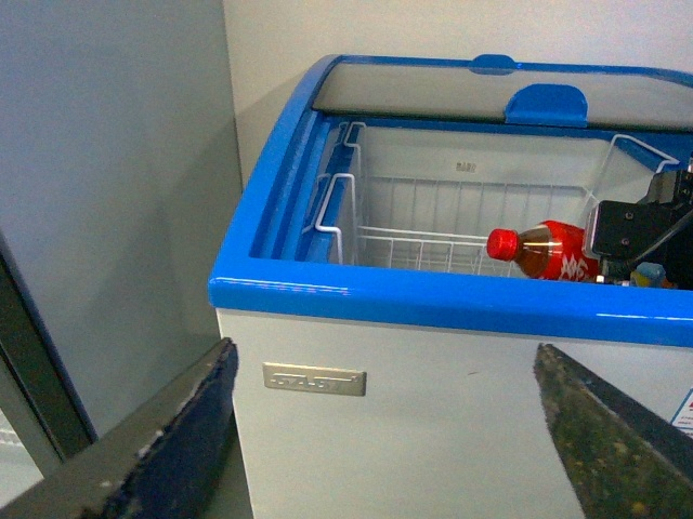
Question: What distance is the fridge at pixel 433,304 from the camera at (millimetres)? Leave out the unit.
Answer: 245

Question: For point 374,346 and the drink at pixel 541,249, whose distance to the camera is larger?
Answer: drink at pixel 541,249

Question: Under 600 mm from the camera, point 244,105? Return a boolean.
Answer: False

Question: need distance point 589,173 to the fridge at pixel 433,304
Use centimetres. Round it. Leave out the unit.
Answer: 61

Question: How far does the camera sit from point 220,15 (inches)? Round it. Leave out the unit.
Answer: 29

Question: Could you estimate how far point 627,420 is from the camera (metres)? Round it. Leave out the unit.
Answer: 0.07

